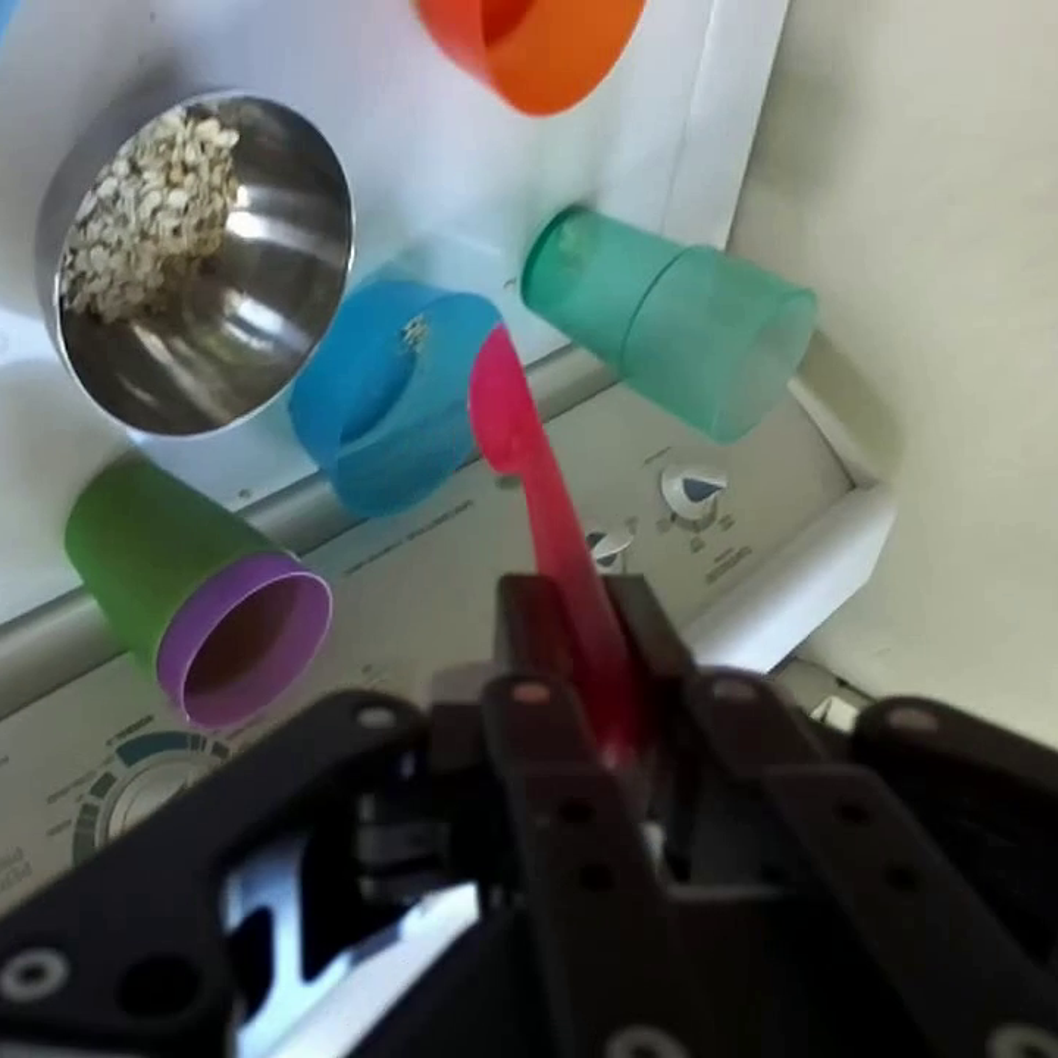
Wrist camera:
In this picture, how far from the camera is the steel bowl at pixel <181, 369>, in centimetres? 41.5
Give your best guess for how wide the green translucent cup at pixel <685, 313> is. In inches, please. 3.0
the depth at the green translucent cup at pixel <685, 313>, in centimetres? 53.5
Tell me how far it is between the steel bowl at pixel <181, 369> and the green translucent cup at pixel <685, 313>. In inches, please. 10.4
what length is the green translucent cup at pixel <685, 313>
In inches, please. 6.0
